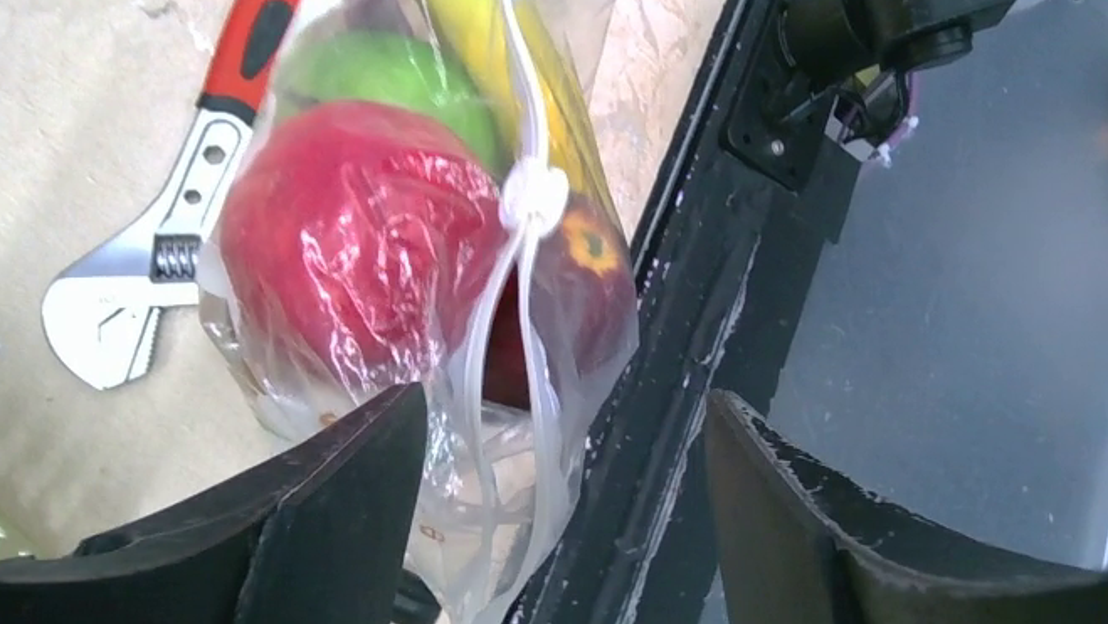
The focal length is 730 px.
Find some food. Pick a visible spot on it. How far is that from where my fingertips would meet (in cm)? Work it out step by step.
Where the fingertips would meet: at (563, 401), depth ~ 14.8 cm
Food: at (360, 226), depth ~ 16.5 cm
Ahead = object depth - fingertip depth = 16.5 - 14.8 = 1.7 cm
Right of the fingertips ~ -4.7 cm
Down from the fingertips ~ -3.7 cm
Straight-line distance = sqrt(ahead**2 + right**2 + down**2) = sqrt(1.7**2 + (-4.7)**2 + (-3.7)**2) = 6.2 cm
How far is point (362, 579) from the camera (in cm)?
10.8
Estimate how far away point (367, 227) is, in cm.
16.6
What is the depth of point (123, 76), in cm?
30.7
